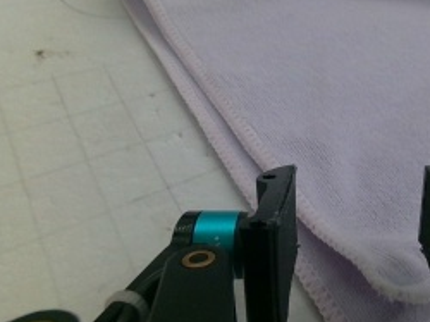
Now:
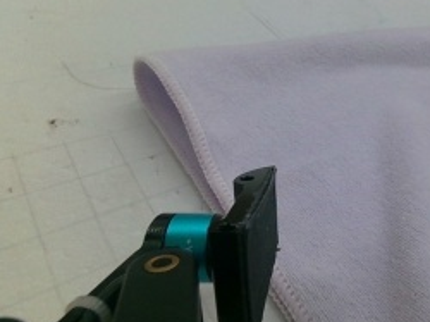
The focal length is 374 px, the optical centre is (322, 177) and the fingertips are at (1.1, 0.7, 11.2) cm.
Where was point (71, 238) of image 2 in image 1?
[58, 184]
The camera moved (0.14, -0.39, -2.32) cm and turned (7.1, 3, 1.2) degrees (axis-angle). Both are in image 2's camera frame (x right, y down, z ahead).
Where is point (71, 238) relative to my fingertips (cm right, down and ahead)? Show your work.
Match in image 1: (58, 184)
Lens distortion: small
Corrected for the turn = (58, 184) rotated by (-7.1, -3, -1.2) degrees = (25, 238)
Parallax in x = 25 - 71 = -46 px
Pixels from centre = 25 - 322 = -297 px
Depth = (focal length * move right - pixels from centre * move ahead) / parallax = (374 * 0.14 - (-297) * (-2.32)) / (-46) = (52.36 - 689.04) / (-46) = -636.68 / (-46) = 13.8 cm
Right of the camera = (x - centre x) * depth / focal length = (71 - 322) * 13.8 / 374 = -9.3 cm
Down from the camera = (y - centre y) * depth / focal length = (238 - 177) * 13.8 / 374 = 2.3 cm
Offset = (right, down, depth) - fingertips = (-9.3, 2.3, 13.8) - (1.1, 0.7, 11.2) = (-10.4, 1.6, 2.6) cm
Would closing now pinch that exact spot? no
